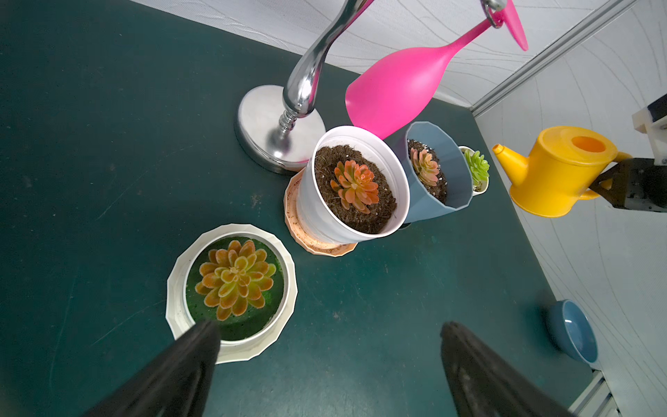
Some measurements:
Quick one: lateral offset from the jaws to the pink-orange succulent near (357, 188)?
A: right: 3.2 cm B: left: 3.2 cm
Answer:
A
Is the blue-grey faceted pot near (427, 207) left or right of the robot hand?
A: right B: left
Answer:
A
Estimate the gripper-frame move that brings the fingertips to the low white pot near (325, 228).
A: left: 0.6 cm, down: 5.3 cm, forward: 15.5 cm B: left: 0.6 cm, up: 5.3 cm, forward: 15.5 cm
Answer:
A
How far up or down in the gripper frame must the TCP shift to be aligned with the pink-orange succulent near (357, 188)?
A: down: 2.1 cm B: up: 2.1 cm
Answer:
A
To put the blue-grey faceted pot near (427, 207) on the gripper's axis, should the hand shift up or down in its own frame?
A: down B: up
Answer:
A
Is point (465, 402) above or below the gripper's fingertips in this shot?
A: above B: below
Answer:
B
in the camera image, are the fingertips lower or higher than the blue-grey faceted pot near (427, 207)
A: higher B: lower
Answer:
B
